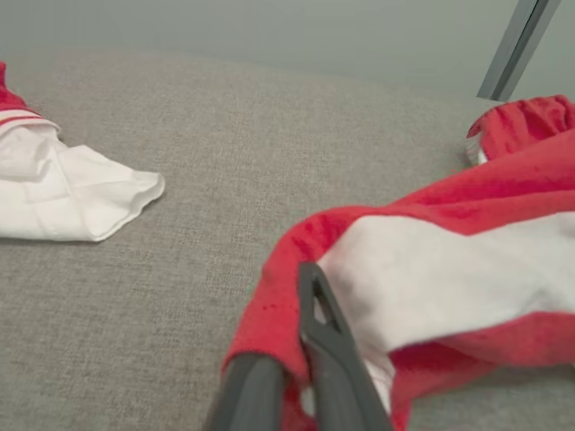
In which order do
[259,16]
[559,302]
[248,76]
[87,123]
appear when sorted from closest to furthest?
[559,302] < [87,123] < [248,76] < [259,16]

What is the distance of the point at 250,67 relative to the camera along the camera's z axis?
0.37m

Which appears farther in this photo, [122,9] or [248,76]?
[122,9]

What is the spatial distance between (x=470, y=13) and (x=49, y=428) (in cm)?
71.2

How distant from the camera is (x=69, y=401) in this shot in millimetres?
127

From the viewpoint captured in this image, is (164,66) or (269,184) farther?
(164,66)

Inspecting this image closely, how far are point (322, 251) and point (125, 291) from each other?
90mm

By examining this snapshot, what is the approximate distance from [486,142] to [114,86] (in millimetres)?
271

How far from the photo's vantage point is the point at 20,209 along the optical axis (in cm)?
17.4

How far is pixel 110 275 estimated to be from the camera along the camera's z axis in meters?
0.16

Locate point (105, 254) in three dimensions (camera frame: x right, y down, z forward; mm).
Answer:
(-81, 18, 172)

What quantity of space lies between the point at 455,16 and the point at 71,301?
2.179 ft

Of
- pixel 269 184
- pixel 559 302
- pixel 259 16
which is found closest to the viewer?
pixel 559 302

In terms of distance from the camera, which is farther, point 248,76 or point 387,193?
point 248,76

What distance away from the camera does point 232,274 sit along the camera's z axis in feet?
0.56

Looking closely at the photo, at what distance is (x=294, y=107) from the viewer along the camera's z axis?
0.999 feet

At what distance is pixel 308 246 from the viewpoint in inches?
4.65

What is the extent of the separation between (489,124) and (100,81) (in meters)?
0.29

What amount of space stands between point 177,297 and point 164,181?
0.223ft

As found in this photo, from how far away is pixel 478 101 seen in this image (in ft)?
1.22

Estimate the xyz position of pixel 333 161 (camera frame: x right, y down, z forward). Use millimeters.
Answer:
(29, -34, 245)

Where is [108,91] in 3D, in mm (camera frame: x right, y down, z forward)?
(-133, -92, 298)

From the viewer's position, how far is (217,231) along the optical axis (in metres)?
0.19
